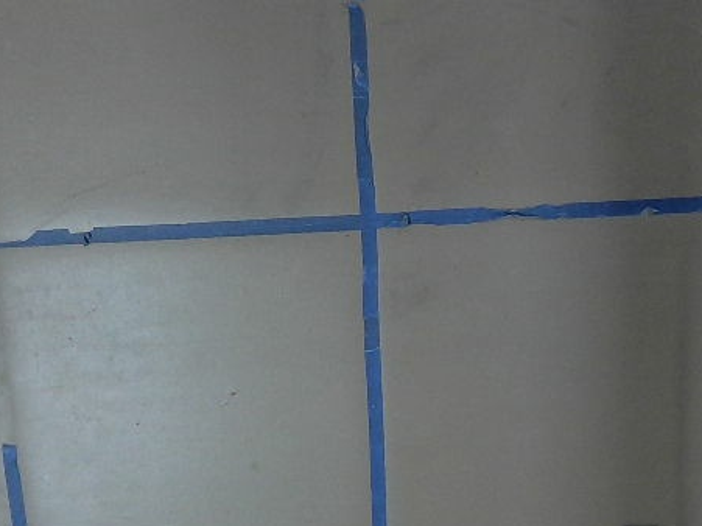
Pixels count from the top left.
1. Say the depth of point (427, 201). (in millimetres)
456 mm
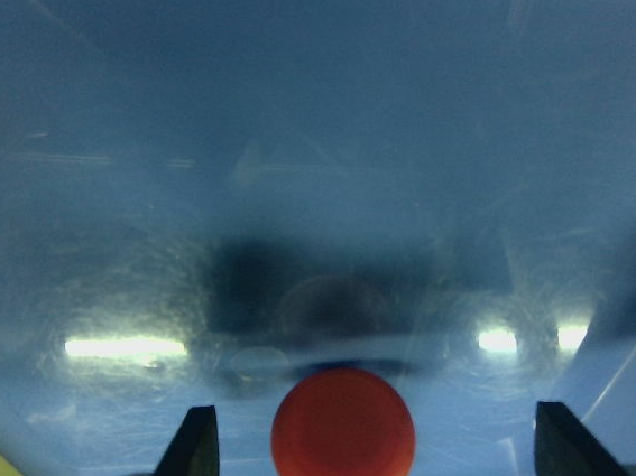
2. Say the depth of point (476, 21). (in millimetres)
86 mm
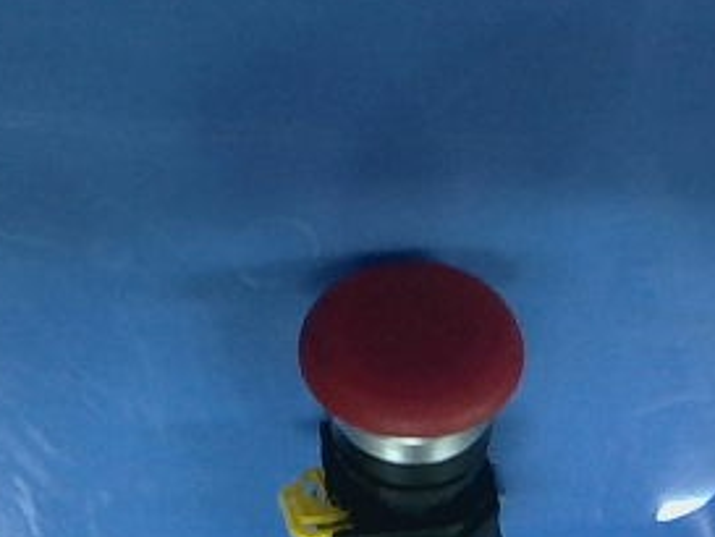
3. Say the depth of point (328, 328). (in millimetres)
200 mm
